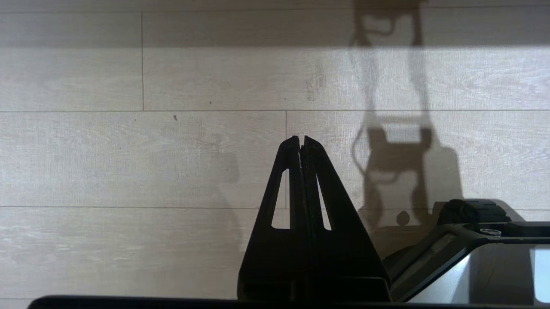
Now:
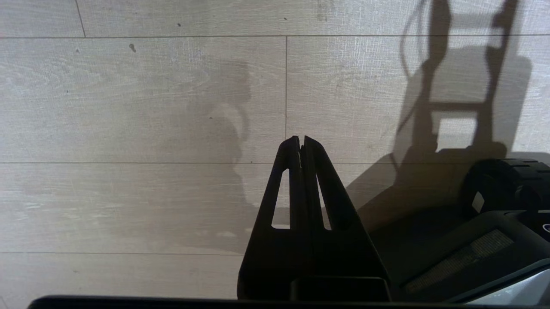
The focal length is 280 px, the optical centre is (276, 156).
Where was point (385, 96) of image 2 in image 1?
[361, 153]
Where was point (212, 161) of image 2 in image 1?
[225, 206]
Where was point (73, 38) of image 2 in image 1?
[134, 111]
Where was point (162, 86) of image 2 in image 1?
[192, 145]
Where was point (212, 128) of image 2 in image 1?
[228, 178]
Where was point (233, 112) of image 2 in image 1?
[245, 165]
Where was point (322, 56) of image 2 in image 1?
[311, 124]
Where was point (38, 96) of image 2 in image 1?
[97, 152]
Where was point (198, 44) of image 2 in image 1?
[223, 116]
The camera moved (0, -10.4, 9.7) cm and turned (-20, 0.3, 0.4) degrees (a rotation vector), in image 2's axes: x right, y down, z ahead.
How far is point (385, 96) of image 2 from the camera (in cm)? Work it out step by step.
In image 1: (361, 153)
Lens distortion: small
With the camera's turn undone = (361, 153) rotated by (20, -0.3, -0.4) degrees = (365, 50)
Shift in y = 50 - 96 = -46 px
Pixels from centre = 50 - 156 = -106 px
Depth = (focal length * move down - pixels from centre * move ahead) / shift = (280 * (-10.4) - (-106) * 9.7) / (-46) = (-2912 - (-1028.2)) / (-46) = -1883.8 / (-46) = 41.0 cm
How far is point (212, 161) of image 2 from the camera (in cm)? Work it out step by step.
In image 1: (225, 206)
Lens distortion: small
With the camera's turn undone = (225, 206) rotated by (20, -0.3, -0.4) degrees = (224, 108)
Shift in y = 108 - 161 = -53 px
Pixels from centre = 108 - 156 = -48 px
Depth = (focal length * move down - pixels from centre * move ahead) / shift = (280 * (-10.4) - (-48) * 9.7) / (-53) = (-2912 - (-465.6)) / (-53) = -2446.4 / (-53) = 46.2 cm
